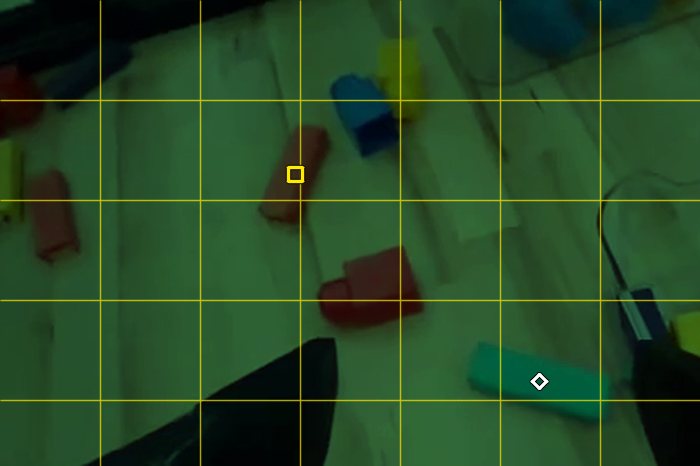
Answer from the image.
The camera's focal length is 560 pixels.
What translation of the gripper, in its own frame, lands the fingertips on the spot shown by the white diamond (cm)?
Right 4.5 centimetres; down 11.1 centimetres; forward 16.8 centimetres.
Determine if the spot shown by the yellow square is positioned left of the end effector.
Yes.
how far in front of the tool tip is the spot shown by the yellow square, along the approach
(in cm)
Approx. 29.5 centimetres.
